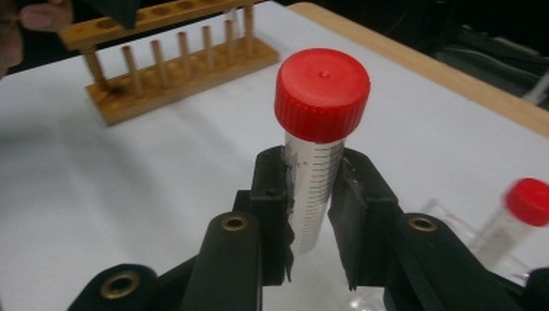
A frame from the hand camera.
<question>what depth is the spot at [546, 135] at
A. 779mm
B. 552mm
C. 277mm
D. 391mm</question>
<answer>D</answer>
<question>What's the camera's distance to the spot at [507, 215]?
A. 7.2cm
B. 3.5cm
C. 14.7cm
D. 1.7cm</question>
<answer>C</answer>
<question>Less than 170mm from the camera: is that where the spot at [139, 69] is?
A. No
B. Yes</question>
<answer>A</answer>
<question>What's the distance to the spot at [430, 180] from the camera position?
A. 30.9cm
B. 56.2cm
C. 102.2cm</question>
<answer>A</answer>
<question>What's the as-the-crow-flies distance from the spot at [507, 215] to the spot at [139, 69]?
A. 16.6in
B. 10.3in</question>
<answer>A</answer>
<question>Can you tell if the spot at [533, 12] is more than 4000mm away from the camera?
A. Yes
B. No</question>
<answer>B</answer>
